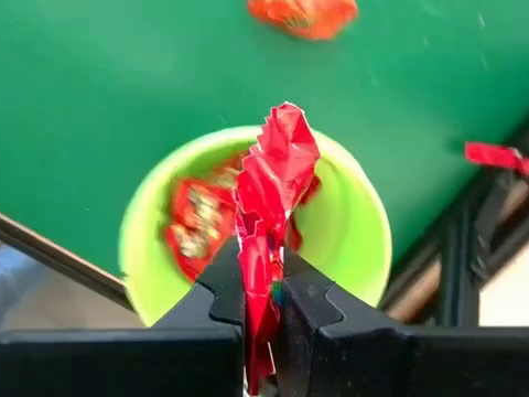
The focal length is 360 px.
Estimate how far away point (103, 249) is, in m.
0.319
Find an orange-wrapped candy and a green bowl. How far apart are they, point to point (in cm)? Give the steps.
Orange-wrapped candy: pixel (312, 18), depth ≈ 24.5 cm
Green bowl: pixel (342, 220), depth ≈ 23.8 cm
Offset across the image ≈ 13.9 cm
Depth offset = 24.5 - 23.8 = 0.7 cm
Straight-line distance = √(offset across the image² + depth offset²) = √(13.9² + 0.7²) = 13.9 cm
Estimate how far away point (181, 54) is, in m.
0.267
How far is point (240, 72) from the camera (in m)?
0.271
